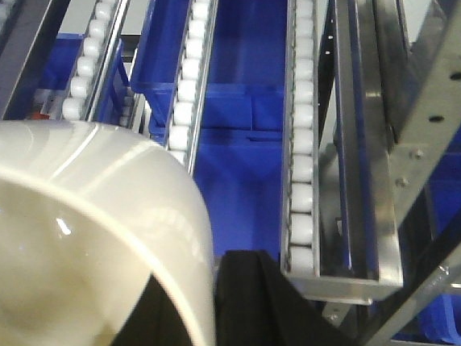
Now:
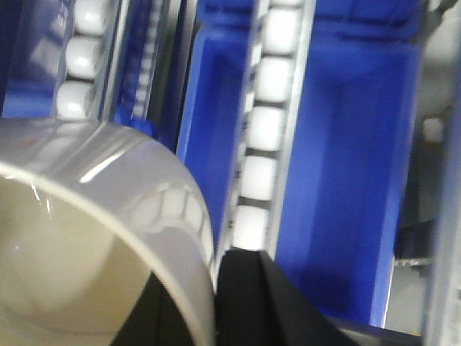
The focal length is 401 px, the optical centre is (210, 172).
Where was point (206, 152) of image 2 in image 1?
hidden
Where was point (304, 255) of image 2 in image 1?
hidden
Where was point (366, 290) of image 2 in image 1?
hidden
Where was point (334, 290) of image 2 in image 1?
out of view
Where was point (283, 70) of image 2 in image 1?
[183, 107]
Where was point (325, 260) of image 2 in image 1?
hidden
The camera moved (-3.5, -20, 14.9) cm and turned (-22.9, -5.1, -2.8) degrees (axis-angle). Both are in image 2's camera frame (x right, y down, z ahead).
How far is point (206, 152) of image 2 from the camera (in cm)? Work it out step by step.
In image 1: hidden, so can't triangulate
Depth ≈ 80.1 cm
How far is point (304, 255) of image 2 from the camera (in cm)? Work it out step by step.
In image 1: hidden, so can't triangulate
Depth ≈ 75.3 cm
